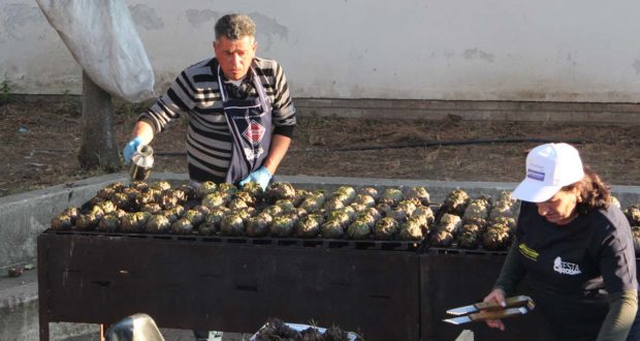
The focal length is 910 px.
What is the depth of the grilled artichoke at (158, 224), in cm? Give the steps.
Edge pixels: (146, 224), (171, 224)
Real size ≈ 13.8 cm
Apparent size = 171 - 146 = 25 px
Depth = focal length * real size / apparent size = 910 * 13.8 / 25 = 502.3 cm
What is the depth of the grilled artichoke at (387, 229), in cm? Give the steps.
Edge pixels: (373, 228), (398, 228)
Real size ≈ 13.2 cm
Apparent size = 398 - 373 = 25 px
Depth = focal length * real size / apparent size = 910 * 13.2 / 25 = 480.5 cm
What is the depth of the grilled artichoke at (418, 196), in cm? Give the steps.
Edge pixels: (406, 195), (430, 195)
Real size ≈ 14.4 cm
Apparent size = 430 - 406 = 24 px
Depth = focal length * real size / apparent size = 910 * 14.4 / 24 = 546.0 cm
